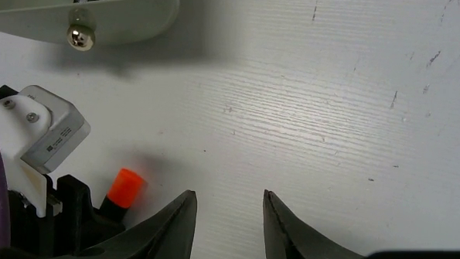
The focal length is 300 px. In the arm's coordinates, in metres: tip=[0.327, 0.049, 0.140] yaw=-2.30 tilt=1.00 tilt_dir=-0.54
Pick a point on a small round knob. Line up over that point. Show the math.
Small round knob: at (81, 37)
Where the gripper would land: (274, 194)
Offset right in the picture ≈ -0.158 m
Offset up in the picture ≈ 0.135 m
Picture right, in the arm's axes = (cos(yaw), sin(yaw)) = (cos(-2.30), sin(-2.30)) = (-0.666, -0.746)
Picture up, in the arm's axes = (-sin(yaw), cos(yaw)) = (0.746, -0.666)
Move = offset right * picture right + offset up * picture up = -0.158 * (-0.666, -0.746) + 0.135 * (0.746, -0.666) = (0.206, 0.028) m
Target = tip + move = (0.327, 0.049) + (0.206, 0.028) = (0.533, 0.077) m
Distance to move = sqrt(0.206^2 + 0.028^2) = 0.208 m
Already lined up (within 0.02 m)? 0.208 >= 0.02, so no
